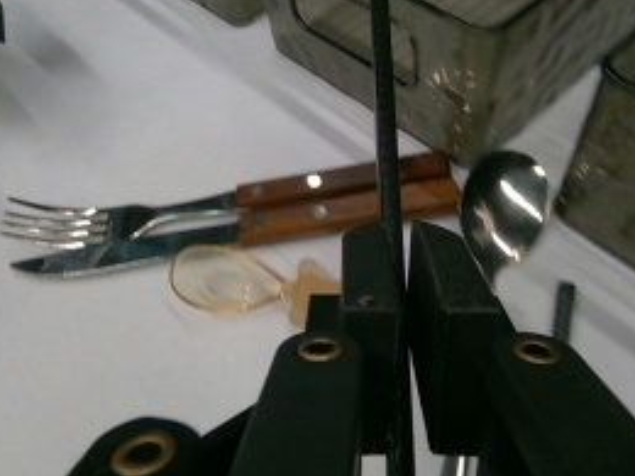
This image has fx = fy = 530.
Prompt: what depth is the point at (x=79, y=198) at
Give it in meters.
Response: 0.271m

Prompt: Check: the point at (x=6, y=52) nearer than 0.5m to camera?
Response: yep

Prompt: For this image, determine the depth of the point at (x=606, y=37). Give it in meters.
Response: 0.254m

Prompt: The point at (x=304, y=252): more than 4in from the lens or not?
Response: yep

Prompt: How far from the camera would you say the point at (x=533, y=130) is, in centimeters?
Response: 25.0cm

